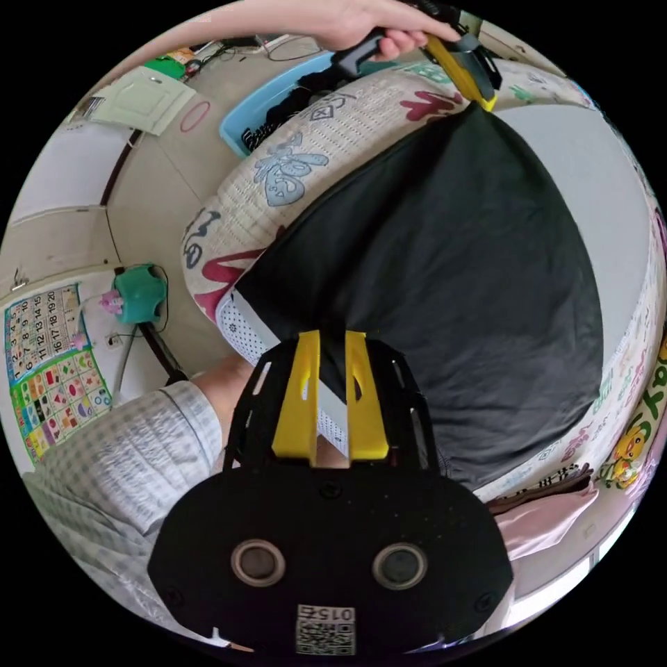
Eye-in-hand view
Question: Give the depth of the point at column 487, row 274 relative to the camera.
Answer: 22.6 cm

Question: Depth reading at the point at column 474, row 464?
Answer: 32.6 cm

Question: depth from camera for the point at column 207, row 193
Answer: 77.4 cm

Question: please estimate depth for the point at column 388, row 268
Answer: 24.7 cm

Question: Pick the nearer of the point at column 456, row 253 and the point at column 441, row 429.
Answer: the point at column 456, row 253

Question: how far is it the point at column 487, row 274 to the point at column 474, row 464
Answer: 40.1 cm

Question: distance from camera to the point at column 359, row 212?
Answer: 22.7 cm

